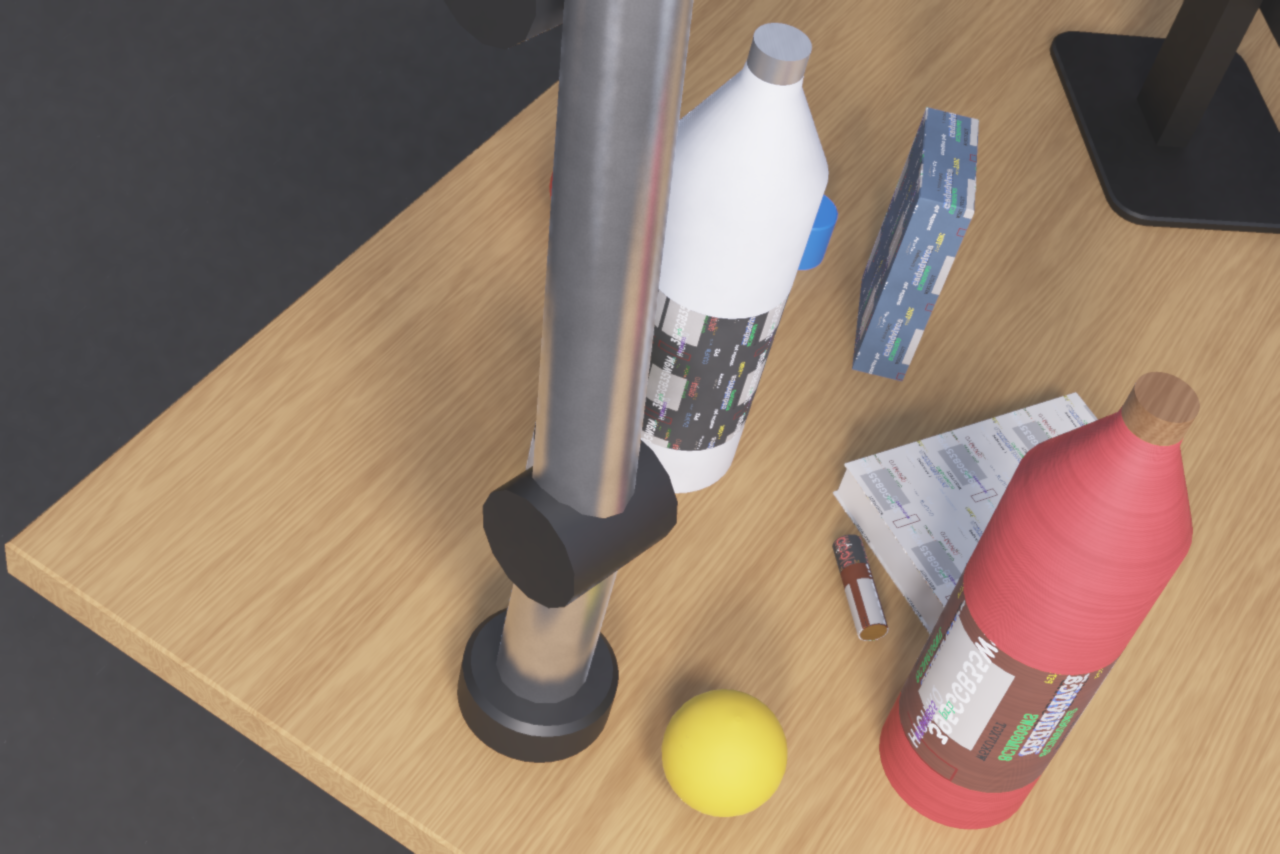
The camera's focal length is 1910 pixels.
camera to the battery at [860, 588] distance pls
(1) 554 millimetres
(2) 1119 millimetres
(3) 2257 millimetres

(2)

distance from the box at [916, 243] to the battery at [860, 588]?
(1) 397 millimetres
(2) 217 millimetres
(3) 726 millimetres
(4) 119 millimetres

(2)

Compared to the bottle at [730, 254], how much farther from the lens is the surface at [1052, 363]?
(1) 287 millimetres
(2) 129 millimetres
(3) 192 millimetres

(1)

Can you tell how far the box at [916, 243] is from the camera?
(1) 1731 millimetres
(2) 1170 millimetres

(2)

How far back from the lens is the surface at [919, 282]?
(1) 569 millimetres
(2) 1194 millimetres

(2)

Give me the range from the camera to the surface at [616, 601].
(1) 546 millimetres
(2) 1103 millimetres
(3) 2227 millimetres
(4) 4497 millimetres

(2)

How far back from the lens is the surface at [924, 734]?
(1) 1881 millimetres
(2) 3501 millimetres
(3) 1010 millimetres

(3)

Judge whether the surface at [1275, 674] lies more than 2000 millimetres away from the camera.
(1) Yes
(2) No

(2)

